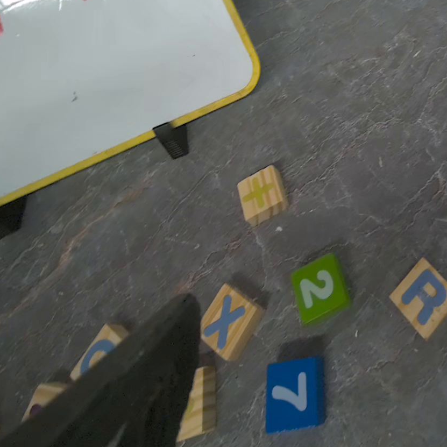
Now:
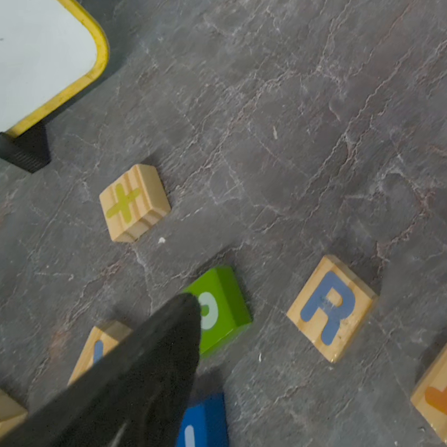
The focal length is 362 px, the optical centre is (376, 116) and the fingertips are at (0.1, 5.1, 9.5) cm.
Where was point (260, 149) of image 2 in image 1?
[367, 172]
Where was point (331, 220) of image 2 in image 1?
[423, 235]
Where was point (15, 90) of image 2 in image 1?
[187, 93]
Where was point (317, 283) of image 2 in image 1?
[415, 277]
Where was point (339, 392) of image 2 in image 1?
[422, 370]
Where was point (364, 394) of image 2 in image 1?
[443, 375]
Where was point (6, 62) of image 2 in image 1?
[188, 72]
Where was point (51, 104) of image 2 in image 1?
[205, 109]
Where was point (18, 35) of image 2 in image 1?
[204, 55]
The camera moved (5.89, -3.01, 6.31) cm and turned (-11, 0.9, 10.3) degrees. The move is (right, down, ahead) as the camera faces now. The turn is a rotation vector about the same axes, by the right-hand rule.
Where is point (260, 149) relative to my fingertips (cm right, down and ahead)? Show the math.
Same point in image 1: (367, 172)
Lens distortion: small
With the camera's turn undone = (367, 172) rotated by (11, -0.9, -10.3) degrees = (365, 104)
Shift in x = 365 - 260 = 105 px
Pixels from centre = 365 - 376 = -11 px
Depth = (focal length * move right - pixels from centre * move ahead) / shift = (362 * 5.89 - (-11) * 6.31) / 105 = (2132.18 - (-69.41)) / 105 = 2201.59 / 105 = 21.0 cm
Right of the camera = (x - centre x) * depth / focal length = (260 - 376) * 21.0 / 362 = -6.7 cm
Down from the camera = (y - centre y) * depth / focal length = (149 - 116) * 21.0 / 362 = 1.9 cm
From the fingertips = (right, down, depth) - fingertips = (-6.7, 1.9, 21.0) - (0.1, 5.1, 9.5) = (-6.8, -3.2, 11.5) cm
Is that point where the fingertips would close? no
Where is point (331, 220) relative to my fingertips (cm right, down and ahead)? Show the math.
Same point in image 1: (423, 235)
Lens distortion: small
With the camera's turn undone = (423, 235) rotated by (11, -0.9, -10.3) degrees = (429, 153)
Shift in x = 429 - 331 = 98 px
Pixels from centre = 429 - 376 = 53 px
Depth = (focal length * move right - pixels from centre * move ahead) / shift = (362 * 5.89 - 53 * 6.31) / 98 = (2132.18 - 334.43) / 98 = 1797.75 / 98 = 18.3 cm
Right of the camera ~ -2.3 cm
Down from the camera ~ 4.9 cm
From the fingertips = (right, down, depth) - fingertips = (-2.3, 4.9, 18.3) - (0.1, 5.1, 9.5) = (-2.4, -0.2, 8.8) cm
Is that point where the fingertips would close? no
